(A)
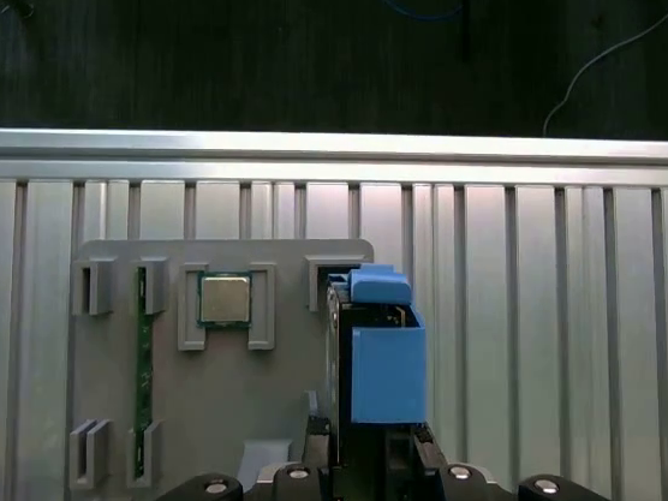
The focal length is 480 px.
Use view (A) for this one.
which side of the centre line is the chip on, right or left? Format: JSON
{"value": "left"}
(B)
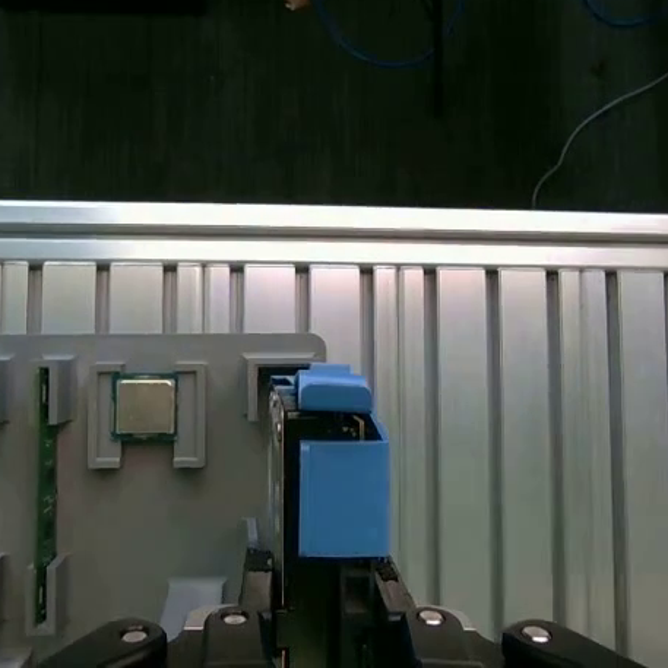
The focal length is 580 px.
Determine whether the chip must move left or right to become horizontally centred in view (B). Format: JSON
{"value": "right"}
